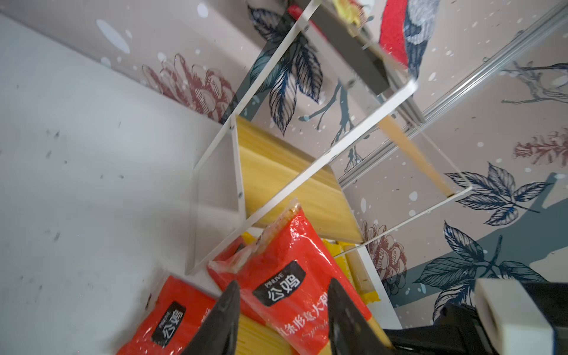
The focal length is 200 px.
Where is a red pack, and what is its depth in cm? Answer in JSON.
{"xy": [282, 270], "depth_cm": 14.3}
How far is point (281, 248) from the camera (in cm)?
14.4
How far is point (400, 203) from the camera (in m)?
0.79
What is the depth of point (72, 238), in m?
0.25
